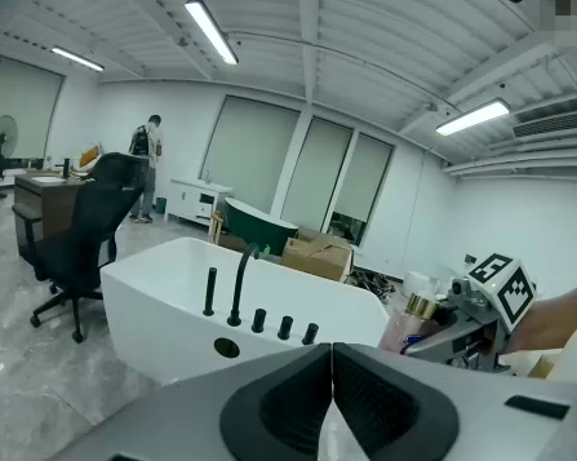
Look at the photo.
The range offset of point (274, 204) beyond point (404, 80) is 6 ft.
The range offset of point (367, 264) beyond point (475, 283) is 11 ft.
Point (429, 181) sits 10 ft from the camera.
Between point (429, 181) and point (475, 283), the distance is 13 ft.
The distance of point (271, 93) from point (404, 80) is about 8 ft.
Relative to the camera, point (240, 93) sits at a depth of 11 ft.
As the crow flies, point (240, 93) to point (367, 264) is 13 ft.
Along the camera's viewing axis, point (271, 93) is 11 ft out.
